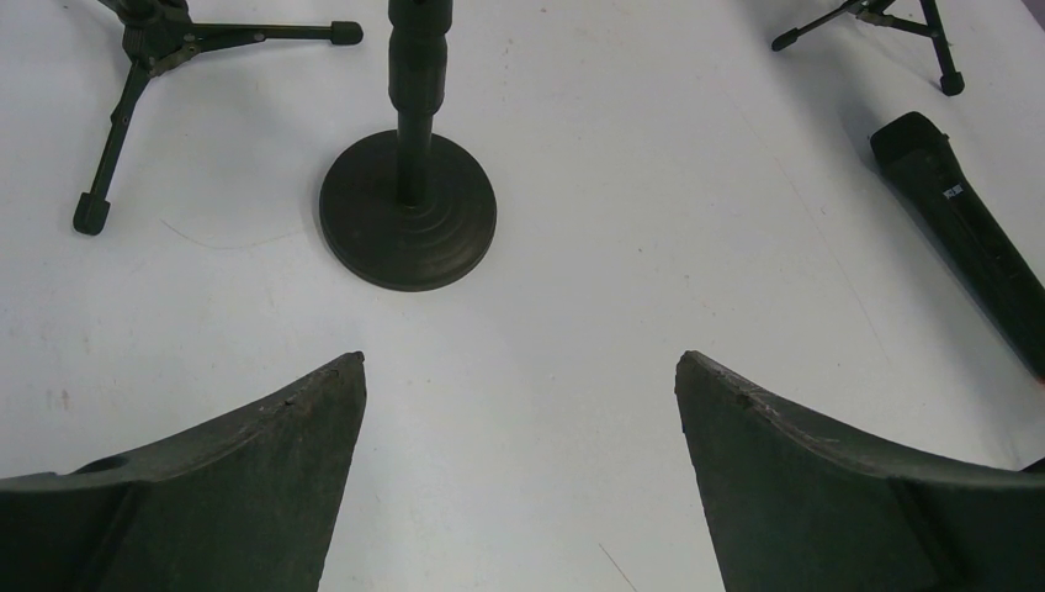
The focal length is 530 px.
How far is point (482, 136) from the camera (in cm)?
37.6
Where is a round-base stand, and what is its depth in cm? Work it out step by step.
Location: (412, 249)
Edges: (319, 202), (494, 221)
Size in the image = √((494 - 319)² + (221 - 202)²) = 176 px
Real size ≈ 10.7 cm
Depth = focal length · real size / size in the image = 530 · 10.7 / 176 = 32.2 cm
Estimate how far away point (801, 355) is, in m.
0.375
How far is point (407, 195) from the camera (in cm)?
31.5
